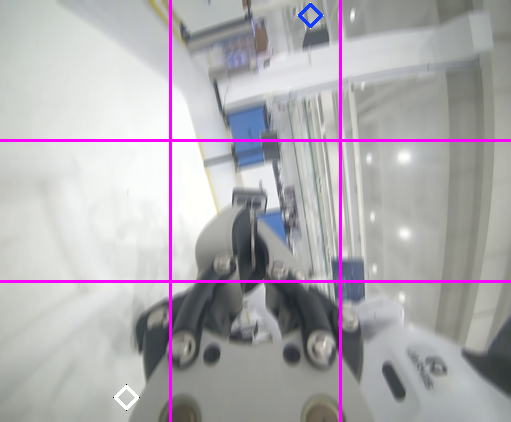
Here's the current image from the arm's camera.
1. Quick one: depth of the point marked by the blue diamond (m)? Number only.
3.89
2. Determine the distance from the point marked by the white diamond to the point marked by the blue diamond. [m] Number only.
6.14
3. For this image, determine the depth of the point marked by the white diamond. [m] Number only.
0.24
